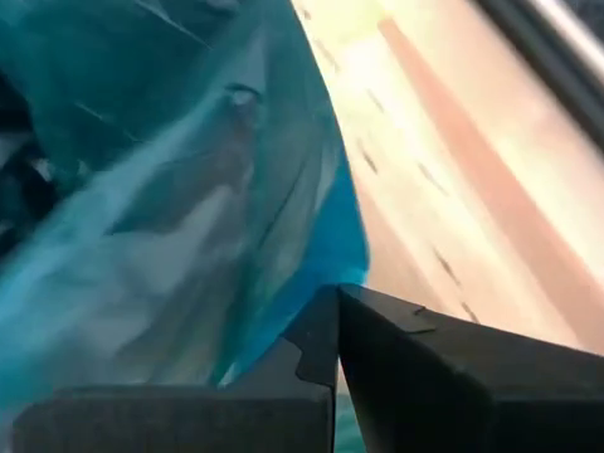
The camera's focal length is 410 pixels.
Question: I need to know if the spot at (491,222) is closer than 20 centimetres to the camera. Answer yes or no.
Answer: No

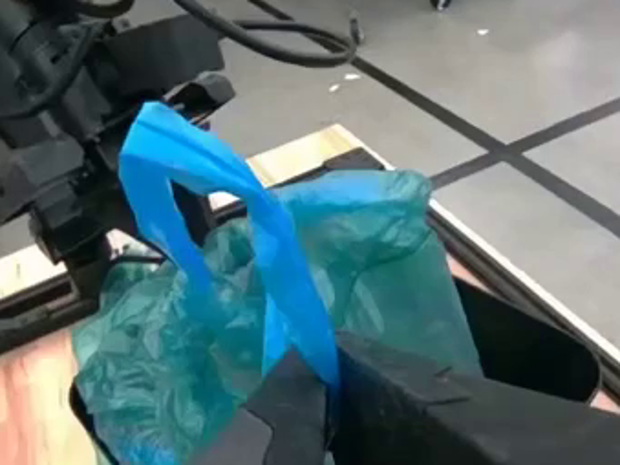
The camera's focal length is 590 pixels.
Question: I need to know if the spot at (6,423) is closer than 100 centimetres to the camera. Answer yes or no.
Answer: Yes

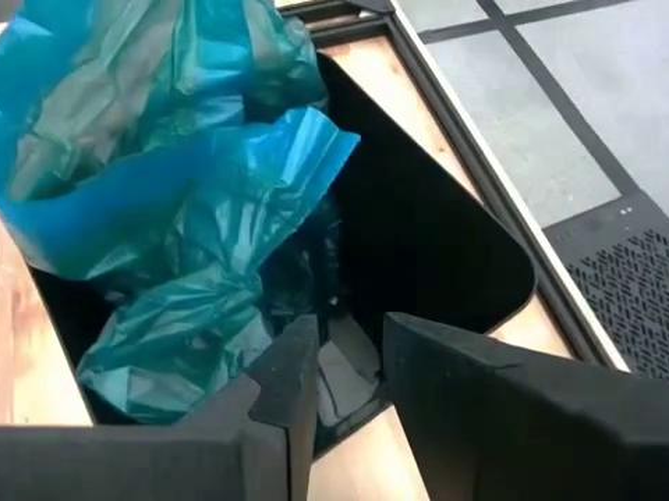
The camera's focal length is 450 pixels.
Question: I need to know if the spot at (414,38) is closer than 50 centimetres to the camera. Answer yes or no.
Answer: No

